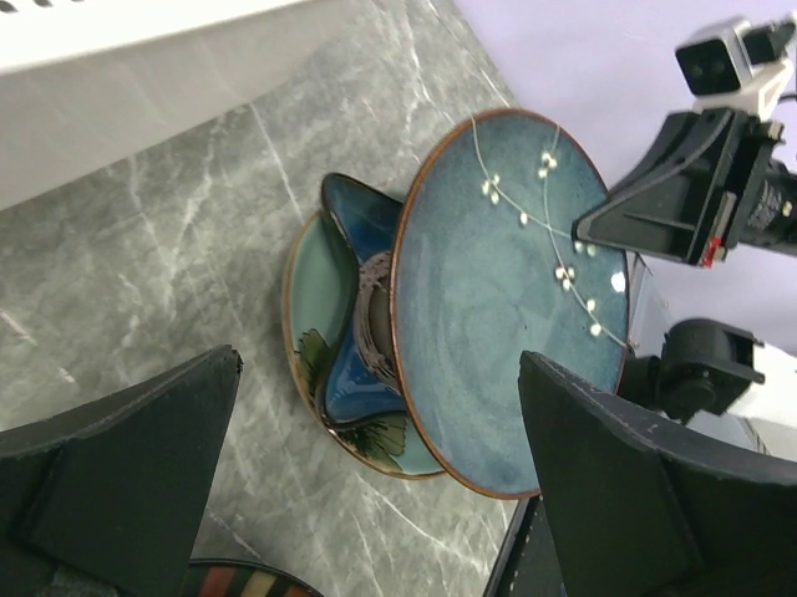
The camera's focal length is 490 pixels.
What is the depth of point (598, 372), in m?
0.32
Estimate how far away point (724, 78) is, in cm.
32.4
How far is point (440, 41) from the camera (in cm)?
55.9
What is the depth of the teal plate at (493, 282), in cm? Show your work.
Actual size: about 20.0 cm
Opposite edges: (509, 110), (509, 498)
Size in pixels = 498 - 110 = 388 px
Depth = focal length * actual size / size in pixels = 490 * 20.0 / 388 = 25.3 cm
